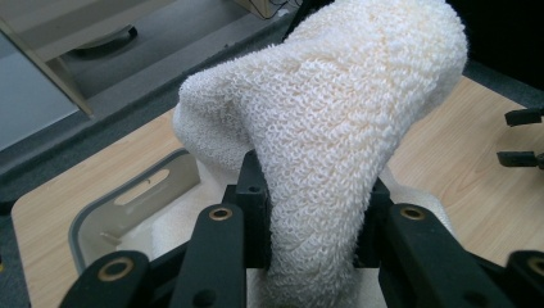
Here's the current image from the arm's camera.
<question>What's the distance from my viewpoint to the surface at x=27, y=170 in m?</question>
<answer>~1.27 metres</answer>
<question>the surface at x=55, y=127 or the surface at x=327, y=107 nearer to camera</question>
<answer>the surface at x=327, y=107</answer>
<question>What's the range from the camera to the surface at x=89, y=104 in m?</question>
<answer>~1.46 metres</answer>
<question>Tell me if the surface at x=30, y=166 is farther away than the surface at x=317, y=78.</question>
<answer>yep</answer>
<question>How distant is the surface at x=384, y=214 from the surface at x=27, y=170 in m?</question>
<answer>~1.66 metres</answer>
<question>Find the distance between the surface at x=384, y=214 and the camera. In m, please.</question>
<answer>~0.08 metres</answer>
